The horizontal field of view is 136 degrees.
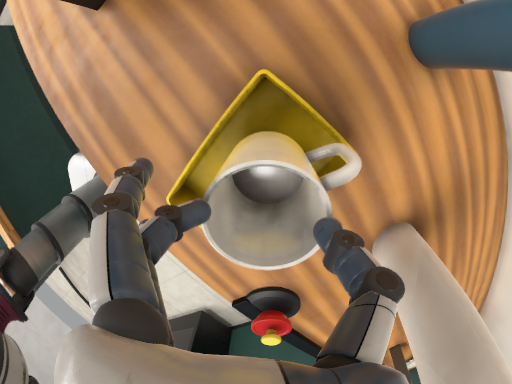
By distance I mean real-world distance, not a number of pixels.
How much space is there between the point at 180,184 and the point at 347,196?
0.704ft

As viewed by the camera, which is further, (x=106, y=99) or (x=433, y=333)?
(x=106, y=99)

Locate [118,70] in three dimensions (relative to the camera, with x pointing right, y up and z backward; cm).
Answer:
(-18.3, 16.1, -21.3)

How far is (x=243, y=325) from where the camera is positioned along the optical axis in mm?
1953

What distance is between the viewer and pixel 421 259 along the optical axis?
0.674 ft

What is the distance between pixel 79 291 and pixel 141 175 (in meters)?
3.690

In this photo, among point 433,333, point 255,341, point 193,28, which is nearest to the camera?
point 433,333

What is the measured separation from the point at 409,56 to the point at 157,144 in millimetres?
345

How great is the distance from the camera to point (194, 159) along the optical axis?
21.1 centimetres

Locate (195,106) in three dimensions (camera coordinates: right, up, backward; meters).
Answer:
(-0.071, 0.101, -0.234)

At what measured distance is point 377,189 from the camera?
0.263 metres

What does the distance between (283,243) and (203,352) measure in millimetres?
1935

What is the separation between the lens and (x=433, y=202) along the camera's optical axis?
0.264 metres

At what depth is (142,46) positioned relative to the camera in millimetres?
200

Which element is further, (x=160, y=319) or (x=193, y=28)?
(x=193, y=28)

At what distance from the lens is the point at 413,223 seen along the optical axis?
0.283m

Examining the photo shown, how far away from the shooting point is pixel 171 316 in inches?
81.73

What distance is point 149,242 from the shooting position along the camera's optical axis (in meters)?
0.089

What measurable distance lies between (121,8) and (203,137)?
22.8 centimetres

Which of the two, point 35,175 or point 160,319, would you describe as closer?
point 160,319

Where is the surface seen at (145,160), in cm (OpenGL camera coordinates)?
(-6.6, 1.9, -11.7)

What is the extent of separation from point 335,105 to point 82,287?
3518 millimetres

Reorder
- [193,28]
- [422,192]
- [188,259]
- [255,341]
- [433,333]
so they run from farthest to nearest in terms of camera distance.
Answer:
[255,341], [188,259], [422,192], [193,28], [433,333]
